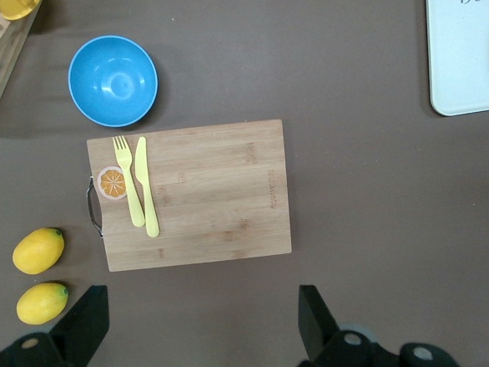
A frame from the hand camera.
Query: How far forward must the end effector still travel before its fingertips draw level with the pale yellow knife at x=141, y=157? Reply in plain English.
Result: About 0.383m.
Query: Looking at the image, does the orange at x=111, y=182 sit to the right of the end effector? (Y/N)
Result: N
Query: How far away from the viewer does the cutting board at x=219, y=176 sit? Reply in plain English.
Result: Its depth is about 0.553m.
Query: In the gripper's frame, what is the left/right and up/down move toward the pale yellow knife at x=141, y=157? Reply in plain English.
Result: Move the gripper 0.130m left and 0.049m up.
Query: How far does the arm still need to advance before the fingertips are even with the orange at x=111, y=182? Reply in plain English.
Result: I'd say 0.383m.
Query: gripper axis vs the cutting board at x=219, y=176: inside 0.04m? (Y/N)
Result: Y
